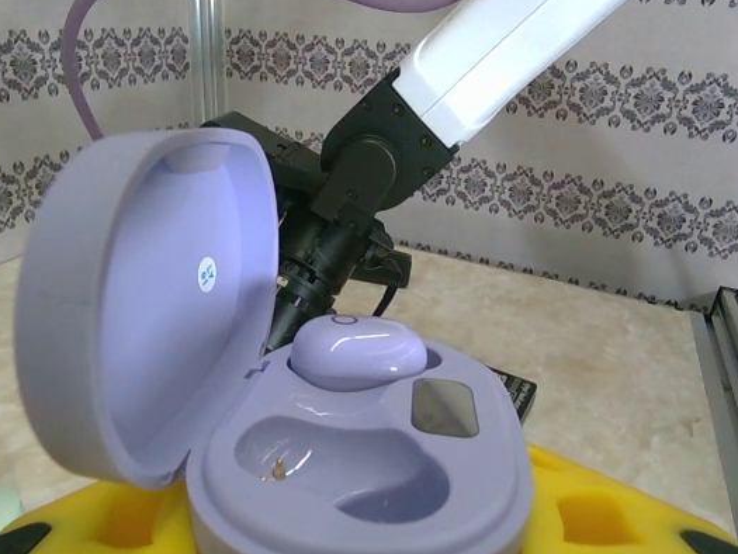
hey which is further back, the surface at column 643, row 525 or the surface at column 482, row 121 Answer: I'd go with the surface at column 482, row 121.
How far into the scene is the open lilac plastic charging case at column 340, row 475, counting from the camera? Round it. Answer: Its depth is about 7 cm.
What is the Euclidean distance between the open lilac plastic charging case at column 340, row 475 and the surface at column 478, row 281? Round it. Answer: I get 59 cm.
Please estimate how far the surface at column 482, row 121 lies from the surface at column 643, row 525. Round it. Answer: About 26 cm apart.
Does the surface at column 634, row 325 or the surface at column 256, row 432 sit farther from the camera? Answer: My answer is the surface at column 634, row 325.
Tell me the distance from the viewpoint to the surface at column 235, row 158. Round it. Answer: It's about 8 cm away.
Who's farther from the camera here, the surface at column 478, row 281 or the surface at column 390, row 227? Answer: It's the surface at column 390, row 227.
